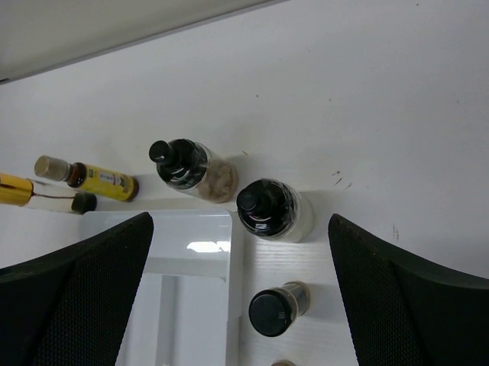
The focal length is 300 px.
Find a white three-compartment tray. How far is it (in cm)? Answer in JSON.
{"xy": [184, 320], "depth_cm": 41.0}
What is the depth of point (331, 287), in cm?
35.4
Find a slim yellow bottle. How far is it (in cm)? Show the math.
Position in the image: (94, 179)
Edge pixels: (35, 163), (137, 191)
Size in the image = sqrt((137 - 35)^2 + (191 - 163)^2) = 106 px
Real size ≈ 15.0 cm
Depth = focal length * real size / size in the image = 300 * 15.0 / 106 = 42.5 cm
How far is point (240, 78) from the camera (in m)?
0.469
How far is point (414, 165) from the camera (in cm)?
34.9
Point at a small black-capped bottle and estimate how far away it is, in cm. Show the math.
Position in the image: (273, 213)
Edge pixels: (262, 237), (288, 186)
Size in the image = sqrt((288 - 262)^2 + (237 - 186)^2) = 57 px
Real size ≈ 5.5 cm
Depth = focal length * real size / size in the image = 300 * 5.5 / 57 = 28.9 cm
